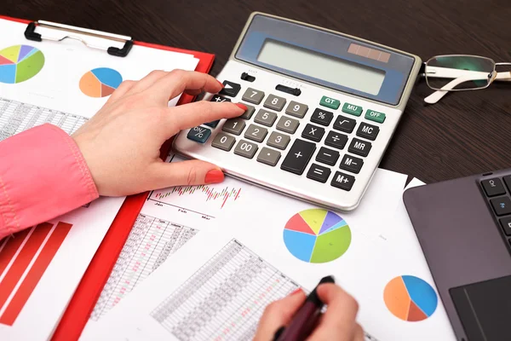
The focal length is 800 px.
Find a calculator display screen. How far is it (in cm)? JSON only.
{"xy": [326, 58], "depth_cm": 66.3}
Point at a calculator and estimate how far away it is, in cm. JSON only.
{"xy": [305, 111], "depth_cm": 63.2}
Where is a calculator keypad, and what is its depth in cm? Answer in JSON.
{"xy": [305, 141], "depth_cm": 61.4}
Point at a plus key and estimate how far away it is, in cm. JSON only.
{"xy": [298, 157], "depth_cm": 60.5}
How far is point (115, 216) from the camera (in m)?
0.602
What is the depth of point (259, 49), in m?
0.670
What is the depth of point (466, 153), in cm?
63.0
